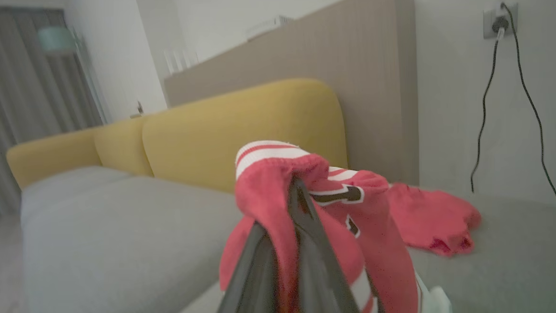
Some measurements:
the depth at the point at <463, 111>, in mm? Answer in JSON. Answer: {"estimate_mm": 812}
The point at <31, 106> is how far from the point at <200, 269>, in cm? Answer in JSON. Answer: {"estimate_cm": 333.1}
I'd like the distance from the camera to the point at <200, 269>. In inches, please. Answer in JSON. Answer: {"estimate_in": 18.7}
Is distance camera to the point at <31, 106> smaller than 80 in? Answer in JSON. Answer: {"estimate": false}
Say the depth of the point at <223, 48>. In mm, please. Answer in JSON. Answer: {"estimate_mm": 1524}
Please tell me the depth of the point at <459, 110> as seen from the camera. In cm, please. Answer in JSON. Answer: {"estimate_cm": 81.9}
